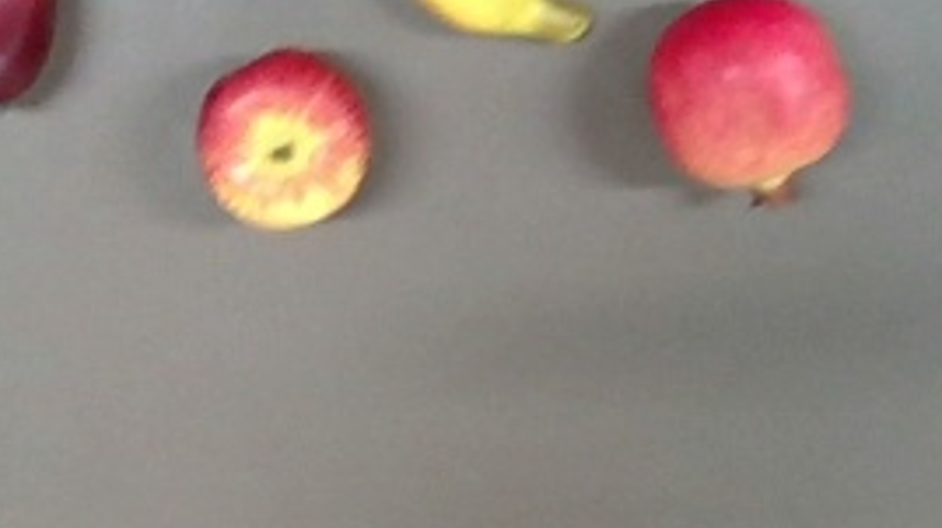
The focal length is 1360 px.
> If the photo were mistakenly rotated 180 degrees and then flipped top-to-bottom, which side of centre would the apple be on, right or left?
right
> Where should a robot be, right or left of the apple, to pull it away from the side edge of the picture it's nearest?
right
